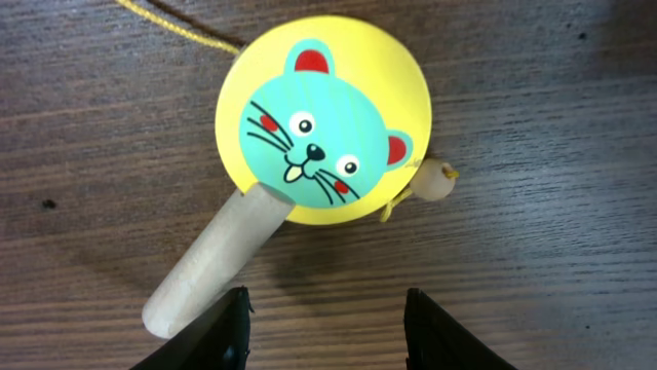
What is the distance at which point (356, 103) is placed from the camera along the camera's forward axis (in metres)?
0.074

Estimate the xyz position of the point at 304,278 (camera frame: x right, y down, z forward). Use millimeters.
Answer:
(-9, 32, 116)

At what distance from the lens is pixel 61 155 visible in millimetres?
84

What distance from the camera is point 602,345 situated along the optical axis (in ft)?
0.514

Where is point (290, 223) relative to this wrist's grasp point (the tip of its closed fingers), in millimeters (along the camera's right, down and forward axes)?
(-11, -22, 7)

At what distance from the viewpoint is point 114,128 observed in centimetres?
8.2

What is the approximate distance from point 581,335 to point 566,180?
0.095 m

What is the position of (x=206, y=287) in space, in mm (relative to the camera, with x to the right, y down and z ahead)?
(-34, 28, 91)

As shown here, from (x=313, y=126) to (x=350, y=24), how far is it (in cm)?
2.2

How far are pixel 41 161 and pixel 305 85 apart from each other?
0.072 meters

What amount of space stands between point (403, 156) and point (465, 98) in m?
0.023

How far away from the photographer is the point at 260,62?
0.068m

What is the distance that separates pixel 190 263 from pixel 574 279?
0.457 feet

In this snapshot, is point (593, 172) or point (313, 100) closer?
point (313, 100)

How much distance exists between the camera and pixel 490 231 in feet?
0.364

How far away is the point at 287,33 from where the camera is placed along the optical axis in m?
0.066

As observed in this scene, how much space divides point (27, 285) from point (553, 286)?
18.8 cm

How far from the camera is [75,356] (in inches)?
5.09

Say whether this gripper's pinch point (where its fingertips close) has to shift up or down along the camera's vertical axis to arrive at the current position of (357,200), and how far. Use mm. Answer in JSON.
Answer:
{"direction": "up", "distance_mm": 30}

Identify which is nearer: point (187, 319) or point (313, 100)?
point (313, 100)

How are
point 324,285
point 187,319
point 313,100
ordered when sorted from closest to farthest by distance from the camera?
1. point 313,100
2. point 187,319
3. point 324,285

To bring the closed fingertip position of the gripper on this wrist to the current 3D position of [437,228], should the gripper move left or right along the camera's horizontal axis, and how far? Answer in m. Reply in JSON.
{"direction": "right", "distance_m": 0.036}

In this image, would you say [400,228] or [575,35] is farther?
[400,228]

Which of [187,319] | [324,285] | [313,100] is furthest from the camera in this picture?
[324,285]

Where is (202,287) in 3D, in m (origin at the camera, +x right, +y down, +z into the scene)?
(-0.035, 0.028, 0.090)

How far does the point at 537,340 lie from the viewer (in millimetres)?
150

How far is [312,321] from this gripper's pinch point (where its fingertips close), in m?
0.039
